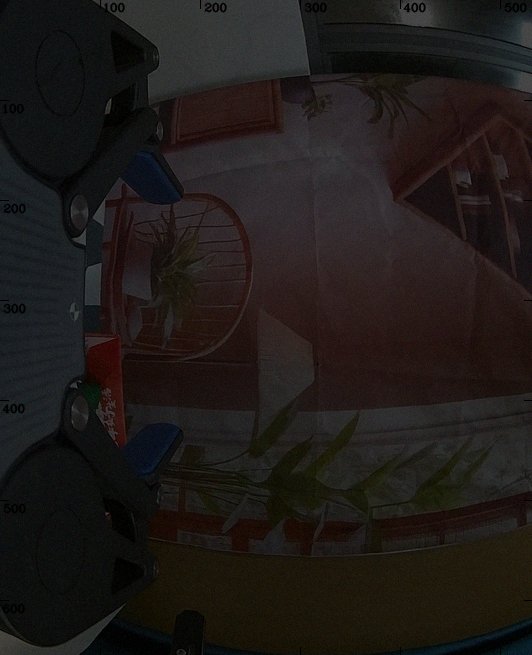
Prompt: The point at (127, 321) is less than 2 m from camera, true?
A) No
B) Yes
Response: B

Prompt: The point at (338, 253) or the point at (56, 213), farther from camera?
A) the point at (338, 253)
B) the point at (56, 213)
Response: A

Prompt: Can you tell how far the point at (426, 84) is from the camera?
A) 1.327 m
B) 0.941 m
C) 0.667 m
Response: C

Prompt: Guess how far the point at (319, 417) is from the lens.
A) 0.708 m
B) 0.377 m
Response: A

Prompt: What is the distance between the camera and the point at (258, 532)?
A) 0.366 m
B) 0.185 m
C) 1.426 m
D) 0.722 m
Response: D

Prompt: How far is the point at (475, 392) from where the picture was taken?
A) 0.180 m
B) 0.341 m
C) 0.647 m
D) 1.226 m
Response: C

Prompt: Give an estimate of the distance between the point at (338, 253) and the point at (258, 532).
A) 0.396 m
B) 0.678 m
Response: B

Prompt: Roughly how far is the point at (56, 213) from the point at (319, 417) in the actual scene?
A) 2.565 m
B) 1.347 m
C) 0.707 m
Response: C

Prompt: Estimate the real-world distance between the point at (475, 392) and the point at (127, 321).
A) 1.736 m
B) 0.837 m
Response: B

